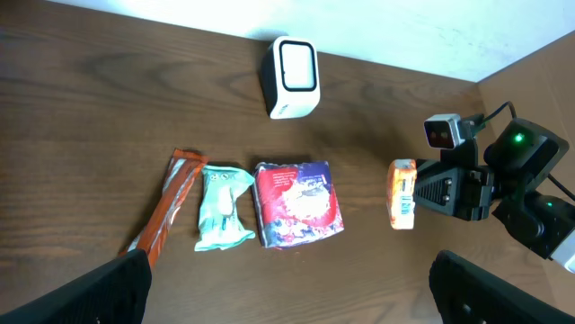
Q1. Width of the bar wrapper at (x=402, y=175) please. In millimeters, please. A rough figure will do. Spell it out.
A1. twenty-nine millimetres

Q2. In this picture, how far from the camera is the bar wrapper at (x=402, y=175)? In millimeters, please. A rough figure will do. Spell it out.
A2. three hundred thirty-three millimetres

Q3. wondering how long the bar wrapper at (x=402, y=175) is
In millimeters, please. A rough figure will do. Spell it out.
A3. eighty-three millimetres

